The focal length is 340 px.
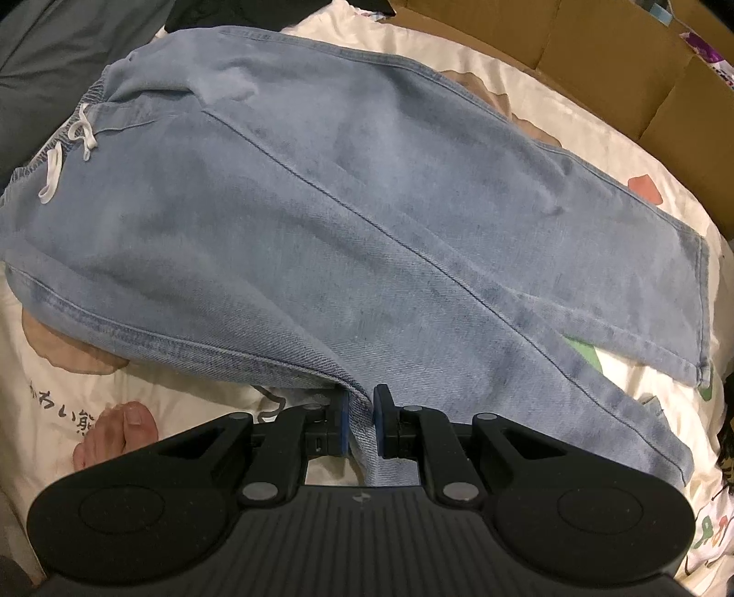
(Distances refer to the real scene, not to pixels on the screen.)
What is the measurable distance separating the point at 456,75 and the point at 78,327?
47.8cm

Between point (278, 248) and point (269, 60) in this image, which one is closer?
point (278, 248)

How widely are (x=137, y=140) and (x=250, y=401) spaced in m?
0.307

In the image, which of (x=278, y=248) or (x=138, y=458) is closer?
(x=138, y=458)

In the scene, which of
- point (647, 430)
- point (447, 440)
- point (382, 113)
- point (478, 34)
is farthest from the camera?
point (478, 34)

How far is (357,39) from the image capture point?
367 millimetres

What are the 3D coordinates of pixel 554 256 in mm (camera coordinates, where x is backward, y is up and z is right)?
(-264, 53, 168)

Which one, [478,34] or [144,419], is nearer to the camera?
[144,419]

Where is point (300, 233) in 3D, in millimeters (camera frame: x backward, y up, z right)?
(-256, 64, -47)

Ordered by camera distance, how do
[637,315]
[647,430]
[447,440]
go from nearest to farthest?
[447,440] → [647,430] → [637,315]

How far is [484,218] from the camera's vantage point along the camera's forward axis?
27.3 centimetres

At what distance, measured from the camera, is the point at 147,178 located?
0.263 m

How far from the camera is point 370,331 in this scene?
23.9 centimetres

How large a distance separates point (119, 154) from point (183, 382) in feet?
0.900

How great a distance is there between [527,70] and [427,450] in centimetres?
58.8

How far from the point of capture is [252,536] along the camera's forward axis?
4.7 centimetres

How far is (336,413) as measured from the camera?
0.106 meters

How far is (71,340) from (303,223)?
0.802ft

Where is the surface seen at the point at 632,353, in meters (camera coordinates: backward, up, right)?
(-0.235, -0.033, 0.240)

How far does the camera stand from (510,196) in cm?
28.2

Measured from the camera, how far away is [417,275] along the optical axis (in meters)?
0.254

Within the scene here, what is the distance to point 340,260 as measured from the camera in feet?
0.840

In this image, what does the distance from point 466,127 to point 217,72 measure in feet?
1.008
